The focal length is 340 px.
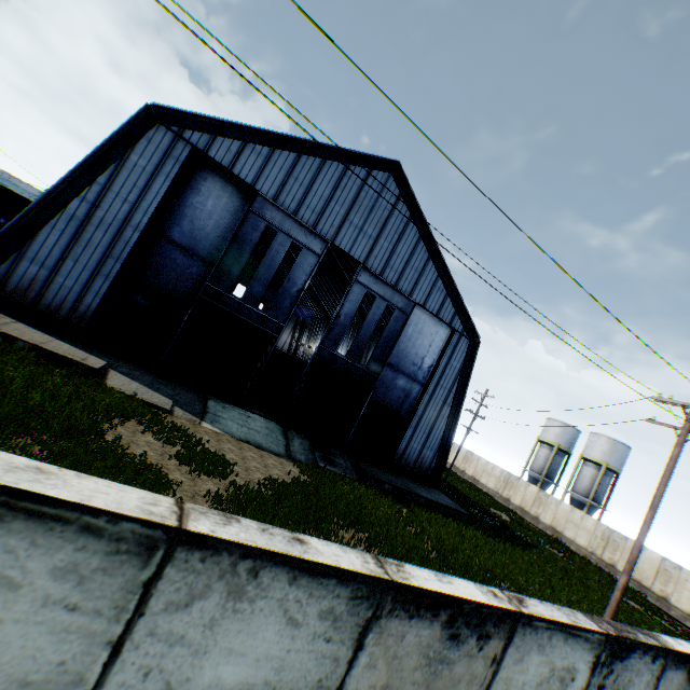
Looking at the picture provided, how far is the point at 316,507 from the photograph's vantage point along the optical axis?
472 inches

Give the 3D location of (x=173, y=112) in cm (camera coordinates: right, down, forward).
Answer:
(-803, -1085, 1611)

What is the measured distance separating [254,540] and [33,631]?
2.70 ft

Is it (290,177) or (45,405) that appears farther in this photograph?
(290,177)

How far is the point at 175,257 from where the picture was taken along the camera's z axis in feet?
56.9

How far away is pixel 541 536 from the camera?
2944 cm

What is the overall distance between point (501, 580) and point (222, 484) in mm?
12877

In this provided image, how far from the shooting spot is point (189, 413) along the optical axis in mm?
15289

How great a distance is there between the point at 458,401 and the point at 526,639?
2358 cm

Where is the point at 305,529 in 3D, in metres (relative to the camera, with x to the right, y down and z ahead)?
(-1.18, 5.53, 10.32)

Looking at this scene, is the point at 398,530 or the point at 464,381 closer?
the point at 398,530

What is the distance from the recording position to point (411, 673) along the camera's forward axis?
2.07 metres

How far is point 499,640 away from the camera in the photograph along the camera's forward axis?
235 cm

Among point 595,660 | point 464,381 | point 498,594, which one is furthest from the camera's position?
point 464,381

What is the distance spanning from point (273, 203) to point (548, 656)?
19257 millimetres

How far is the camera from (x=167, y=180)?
16406 millimetres

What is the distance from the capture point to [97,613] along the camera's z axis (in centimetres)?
137

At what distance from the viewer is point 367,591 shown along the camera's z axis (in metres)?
1.87

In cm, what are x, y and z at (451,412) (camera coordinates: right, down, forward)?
(765, 486, 2486)

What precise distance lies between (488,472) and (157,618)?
160 feet

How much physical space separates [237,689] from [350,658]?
0.60 meters

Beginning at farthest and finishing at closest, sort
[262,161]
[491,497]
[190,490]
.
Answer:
[491,497] > [262,161] > [190,490]

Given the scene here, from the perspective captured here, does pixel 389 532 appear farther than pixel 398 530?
No
